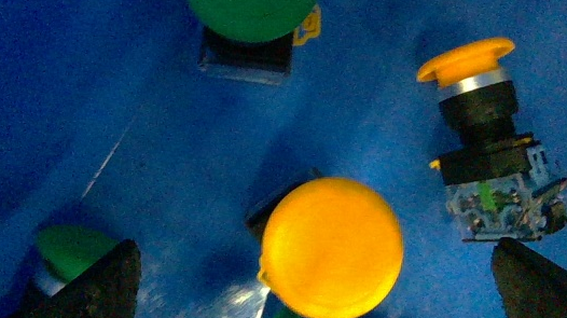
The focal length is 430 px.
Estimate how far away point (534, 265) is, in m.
0.089
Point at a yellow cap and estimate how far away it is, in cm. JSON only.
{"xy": [331, 245], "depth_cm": 11.1}
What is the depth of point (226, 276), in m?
0.177
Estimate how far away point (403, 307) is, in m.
0.185
